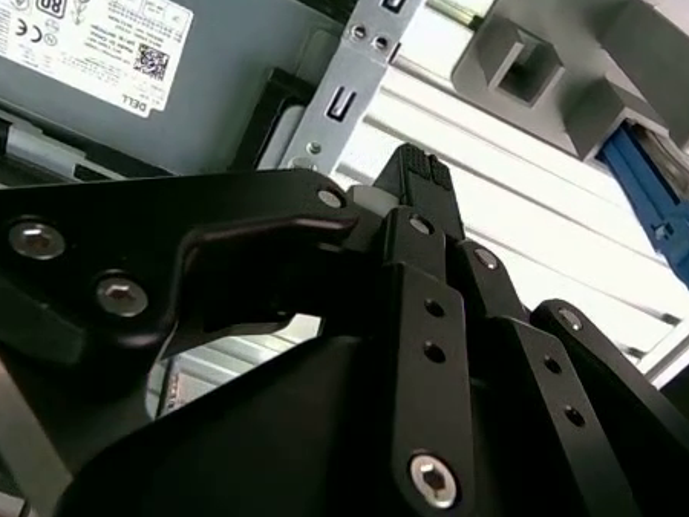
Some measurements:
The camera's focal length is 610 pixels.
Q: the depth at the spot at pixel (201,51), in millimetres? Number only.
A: 194
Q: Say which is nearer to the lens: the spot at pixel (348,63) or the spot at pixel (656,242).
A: spot at pixel (348,63)
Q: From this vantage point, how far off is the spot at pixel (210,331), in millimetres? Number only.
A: 102
